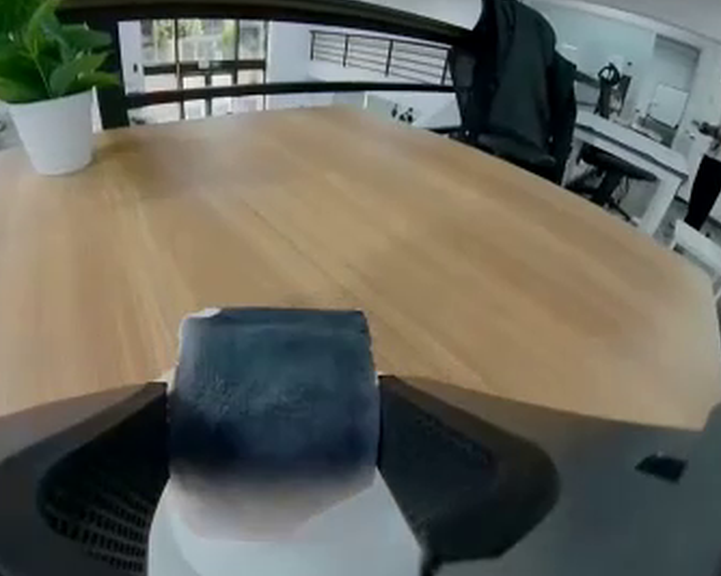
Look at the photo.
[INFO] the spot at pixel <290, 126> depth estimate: 56 cm
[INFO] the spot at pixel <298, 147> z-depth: 48 cm
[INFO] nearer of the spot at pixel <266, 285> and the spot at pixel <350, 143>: The spot at pixel <266, 285>
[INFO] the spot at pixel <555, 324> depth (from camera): 28 cm
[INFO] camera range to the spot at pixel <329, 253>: 29 cm
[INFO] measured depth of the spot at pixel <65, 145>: 27 cm
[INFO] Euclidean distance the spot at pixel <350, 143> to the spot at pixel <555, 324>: 42 cm
